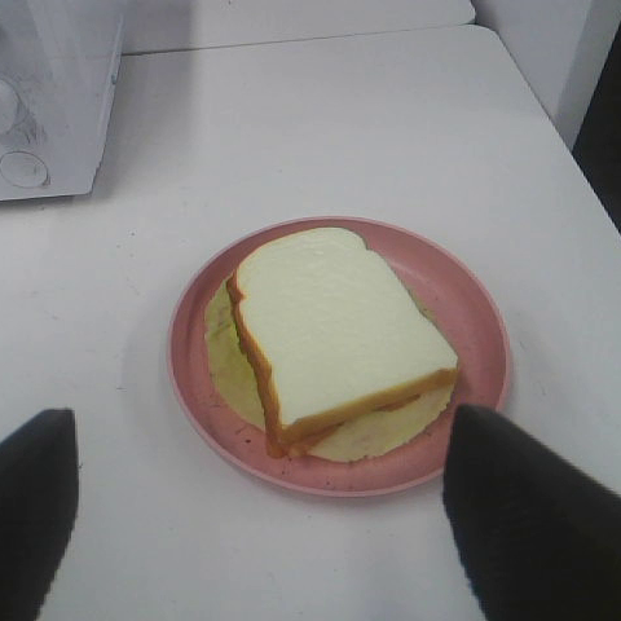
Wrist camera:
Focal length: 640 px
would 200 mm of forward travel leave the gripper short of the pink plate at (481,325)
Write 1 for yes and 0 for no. 1
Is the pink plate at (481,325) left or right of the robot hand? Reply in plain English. In the photo, the pink plate at (481,325) is found to the right of the gripper.
